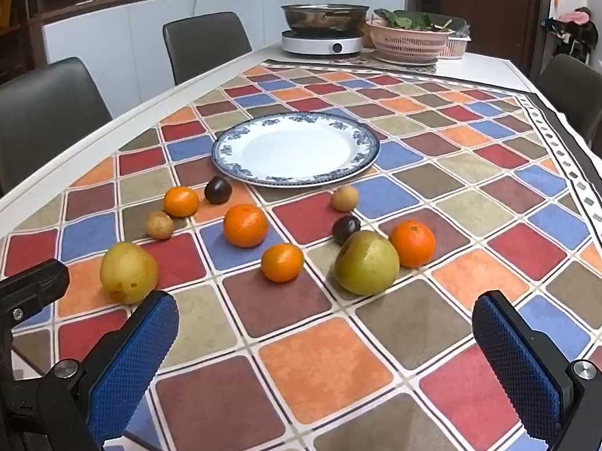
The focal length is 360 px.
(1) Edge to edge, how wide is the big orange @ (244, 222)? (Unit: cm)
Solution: 3.9 centimetres
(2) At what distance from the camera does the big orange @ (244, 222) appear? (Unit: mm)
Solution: 296 millimetres
